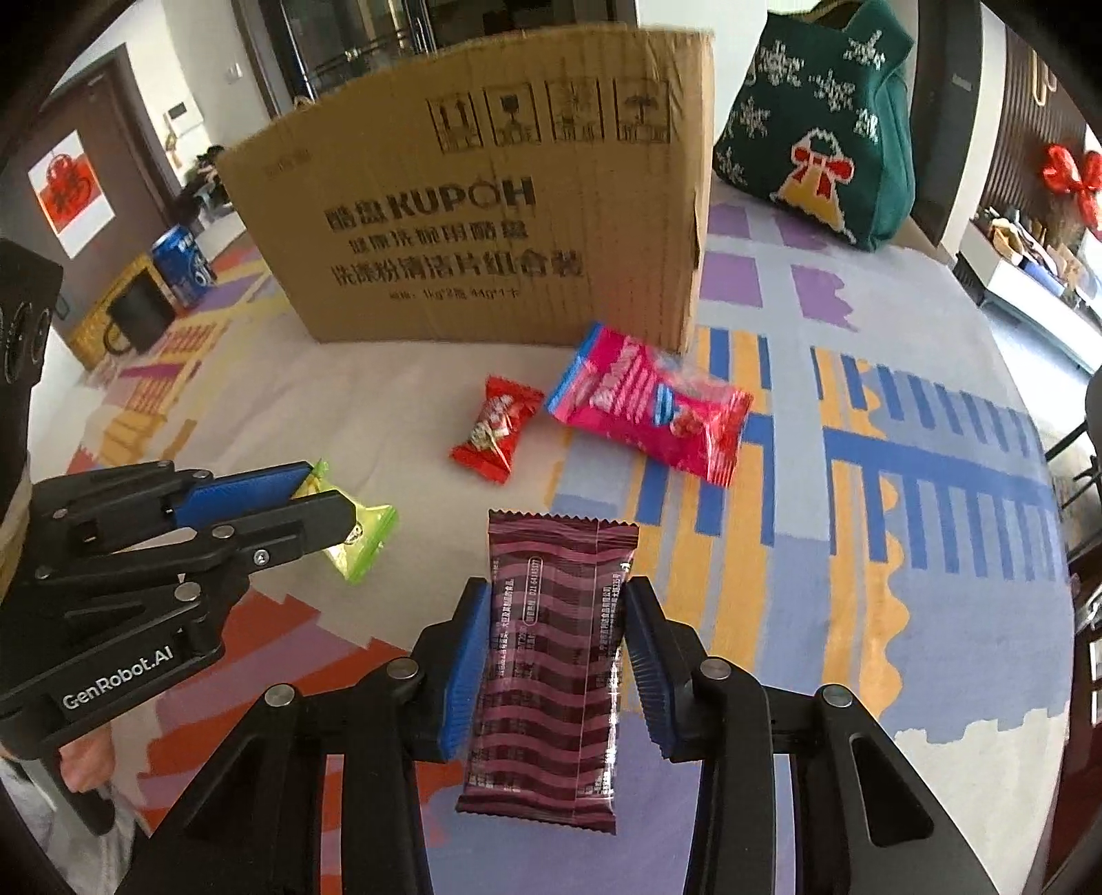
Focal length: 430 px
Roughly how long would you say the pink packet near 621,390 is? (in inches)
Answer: 2.8
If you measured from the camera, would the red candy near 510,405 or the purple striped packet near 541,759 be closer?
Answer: purple striped packet
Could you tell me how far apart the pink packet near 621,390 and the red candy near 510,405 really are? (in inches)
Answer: 1.8
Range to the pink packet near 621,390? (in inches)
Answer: 6.1
